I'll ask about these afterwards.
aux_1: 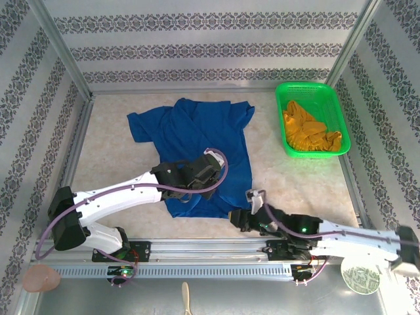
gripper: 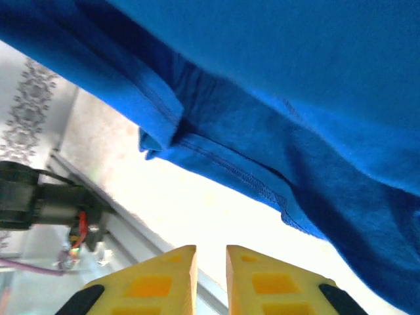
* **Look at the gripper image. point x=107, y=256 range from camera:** 33.5 cm.
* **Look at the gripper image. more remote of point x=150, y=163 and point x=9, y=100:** Point x=9, y=100.
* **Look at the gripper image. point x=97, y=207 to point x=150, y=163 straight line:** 13.1 cm.
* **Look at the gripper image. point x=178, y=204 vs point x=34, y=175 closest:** Point x=178, y=204.
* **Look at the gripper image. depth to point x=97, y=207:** 37.5 cm.
